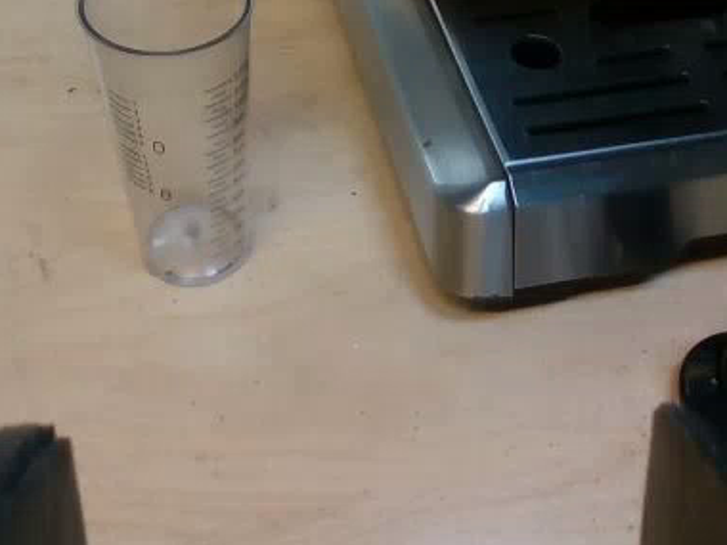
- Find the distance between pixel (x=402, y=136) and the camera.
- 16.4 in.
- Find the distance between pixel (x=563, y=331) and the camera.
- 16.3 in.
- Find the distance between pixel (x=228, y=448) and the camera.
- 14.9 in.
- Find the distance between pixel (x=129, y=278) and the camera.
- 16.7 in.
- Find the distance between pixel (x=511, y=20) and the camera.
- 17.1 in.
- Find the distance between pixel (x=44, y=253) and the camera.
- 16.9 in.
